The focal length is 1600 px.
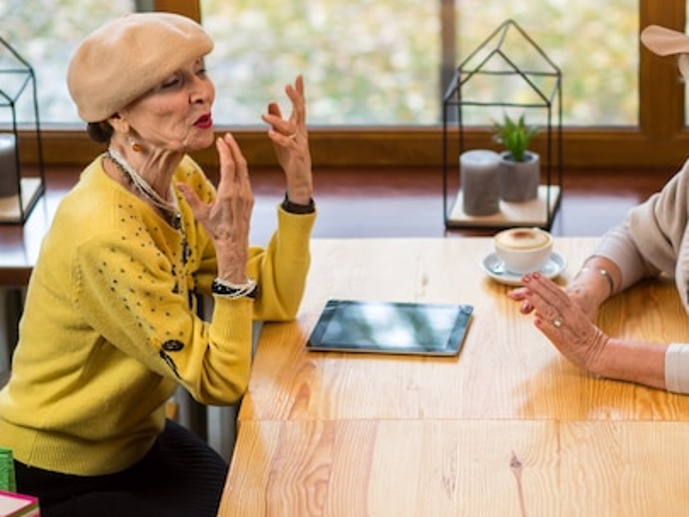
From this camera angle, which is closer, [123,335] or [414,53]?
[123,335]

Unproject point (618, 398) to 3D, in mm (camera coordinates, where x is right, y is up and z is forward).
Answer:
(402, -206, 2335)

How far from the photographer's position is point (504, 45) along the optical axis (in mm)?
3713

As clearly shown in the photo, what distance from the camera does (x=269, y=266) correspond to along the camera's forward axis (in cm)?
265

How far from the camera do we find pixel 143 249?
7.90 feet

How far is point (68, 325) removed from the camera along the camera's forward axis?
8.15 ft

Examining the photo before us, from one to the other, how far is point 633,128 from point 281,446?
1783mm

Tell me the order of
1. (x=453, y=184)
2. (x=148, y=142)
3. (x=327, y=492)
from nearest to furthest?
(x=327, y=492)
(x=148, y=142)
(x=453, y=184)

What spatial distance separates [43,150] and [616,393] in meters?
1.90

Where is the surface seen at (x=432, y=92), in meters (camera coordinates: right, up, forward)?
(0.21, 0.39, 3.79)

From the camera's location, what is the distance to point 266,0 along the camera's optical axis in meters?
3.77

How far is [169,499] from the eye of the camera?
8.59 feet

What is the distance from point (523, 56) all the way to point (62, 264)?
1.59m

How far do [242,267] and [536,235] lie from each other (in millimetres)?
587

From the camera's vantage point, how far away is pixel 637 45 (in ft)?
12.1

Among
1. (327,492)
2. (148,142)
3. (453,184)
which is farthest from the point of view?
(453,184)

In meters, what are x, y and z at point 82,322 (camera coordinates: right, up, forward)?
(-0.40, -0.10, 2.47)

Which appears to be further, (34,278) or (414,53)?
(414,53)

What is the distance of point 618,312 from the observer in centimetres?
267

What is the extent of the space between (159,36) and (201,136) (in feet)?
0.55

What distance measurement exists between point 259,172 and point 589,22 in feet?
2.78

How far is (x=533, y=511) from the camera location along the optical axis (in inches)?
81.3

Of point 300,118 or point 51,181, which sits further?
point 51,181
